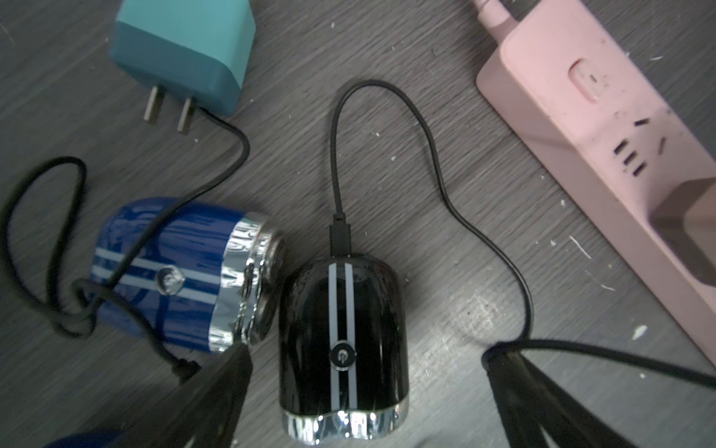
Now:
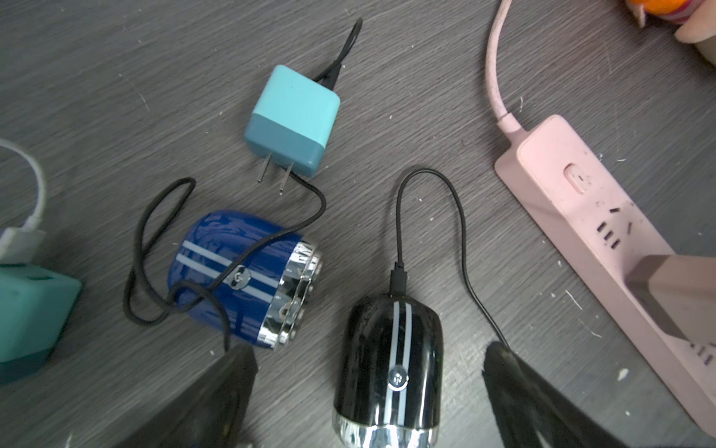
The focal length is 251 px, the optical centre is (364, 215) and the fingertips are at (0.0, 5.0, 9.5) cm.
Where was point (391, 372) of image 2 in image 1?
[334, 350]
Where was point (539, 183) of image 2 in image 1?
[532, 91]
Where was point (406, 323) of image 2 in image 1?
[346, 289]
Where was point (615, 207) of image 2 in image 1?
[643, 117]
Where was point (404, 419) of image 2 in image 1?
[356, 401]
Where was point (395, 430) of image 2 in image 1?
[347, 415]
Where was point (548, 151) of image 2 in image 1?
[546, 44]
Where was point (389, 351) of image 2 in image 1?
[328, 326]
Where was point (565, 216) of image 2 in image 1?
[568, 136]
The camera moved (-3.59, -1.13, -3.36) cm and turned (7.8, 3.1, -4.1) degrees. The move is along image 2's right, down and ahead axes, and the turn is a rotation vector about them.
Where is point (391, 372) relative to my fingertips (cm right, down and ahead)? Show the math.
Same point in image 1: (334, 350)
Lens distortion: small
Without the rotation = (334, 350) rotated by (-7.8, -3.1, 4.1) degrees = (305, 396)
Shift in x = 305 - 391 = -86 px
Pixels from centre = 305 - 364 = -59 px
Depth = (focal length · move right - pixels from centre · move ahead) / shift = (251 · (-3.59) - (-59) · (-3.36)) / (-86) = (-901.09 - 198.24) / (-86) = -1099.33 / (-86) = 12.8 cm
Right of the camera ≈ 1.4 cm
Down from the camera ≈ 7.5 cm
From the fingertips = (right, down, depth) - fingertips = (1.4, 7.5, 12.8) - (0.0, 5.0, 9.5) = (1.4, 2.5, 3.3) cm
Would the fingertips close on that exact spot? no
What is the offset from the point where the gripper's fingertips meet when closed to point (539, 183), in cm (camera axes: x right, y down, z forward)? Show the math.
Same point in image 1: (532, 91)
Lens distortion: small, but non-square pixels can throw off triangulation
Estimated depth ≈ 15.2 cm
Right of the camera = (x - centre x) · depth / focal length = (539 - 364) · 15.2 / 251 = 10.6 cm
Down from the camera = (y - centre y) · depth / focal length = (183 - 215) · 15.2 / 251 = -1.9 cm
From the fingertips = (right, down, depth) - fingertips = (10.6, -1.9, 15.2) - (0.0, 5.0, 9.5) = (10.6, -6.9, 5.7) cm
Would the fingertips close on that exact spot? no
